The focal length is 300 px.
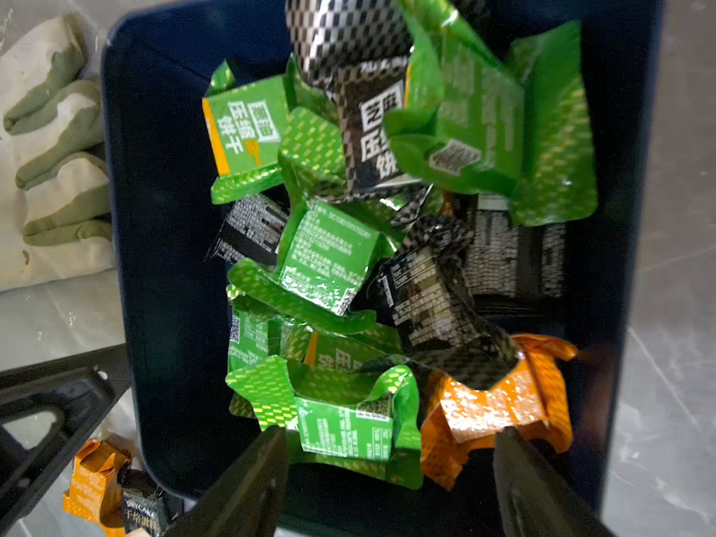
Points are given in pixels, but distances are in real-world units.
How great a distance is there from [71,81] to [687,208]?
351 millimetres

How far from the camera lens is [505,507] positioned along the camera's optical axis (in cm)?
6.1

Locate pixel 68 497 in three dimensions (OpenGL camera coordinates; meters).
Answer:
(-0.220, -0.163, -0.249)

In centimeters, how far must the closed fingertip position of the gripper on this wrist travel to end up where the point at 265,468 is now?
3.7

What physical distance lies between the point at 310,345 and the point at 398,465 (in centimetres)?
6.6

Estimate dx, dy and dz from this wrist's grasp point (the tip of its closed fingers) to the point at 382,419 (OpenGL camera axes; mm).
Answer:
(3, -7, -28)

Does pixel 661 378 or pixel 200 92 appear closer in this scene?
pixel 661 378

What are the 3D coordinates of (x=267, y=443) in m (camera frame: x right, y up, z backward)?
(-0.023, -0.042, -0.080)

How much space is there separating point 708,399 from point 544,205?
0.110 m

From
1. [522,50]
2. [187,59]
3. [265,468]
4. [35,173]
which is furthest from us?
[35,173]

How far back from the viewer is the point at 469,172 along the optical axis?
0.100 meters

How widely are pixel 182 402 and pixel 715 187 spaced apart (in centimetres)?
26.2

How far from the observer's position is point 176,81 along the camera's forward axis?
0.148 meters

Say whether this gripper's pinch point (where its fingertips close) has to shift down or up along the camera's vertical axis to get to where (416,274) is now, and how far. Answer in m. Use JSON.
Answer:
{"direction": "up", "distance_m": 0.048}

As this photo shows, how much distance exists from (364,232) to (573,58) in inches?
3.74

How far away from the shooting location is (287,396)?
13.6 centimetres

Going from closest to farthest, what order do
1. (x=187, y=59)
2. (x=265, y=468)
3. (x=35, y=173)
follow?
(x=265, y=468) → (x=187, y=59) → (x=35, y=173)

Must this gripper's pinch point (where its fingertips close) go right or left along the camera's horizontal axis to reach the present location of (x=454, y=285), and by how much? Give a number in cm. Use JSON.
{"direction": "right", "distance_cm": 3.1}

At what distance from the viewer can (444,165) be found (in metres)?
0.096

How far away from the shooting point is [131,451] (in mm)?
245

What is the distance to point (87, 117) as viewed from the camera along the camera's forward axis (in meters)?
0.201

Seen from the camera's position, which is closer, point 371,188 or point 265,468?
point 265,468

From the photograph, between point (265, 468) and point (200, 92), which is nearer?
point (265, 468)

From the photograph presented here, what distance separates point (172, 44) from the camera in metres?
0.131

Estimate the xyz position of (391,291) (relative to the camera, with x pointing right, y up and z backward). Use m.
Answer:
(0.016, -0.010, -0.136)

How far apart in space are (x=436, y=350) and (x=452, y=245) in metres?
0.040

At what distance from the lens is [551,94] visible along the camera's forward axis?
104 mm
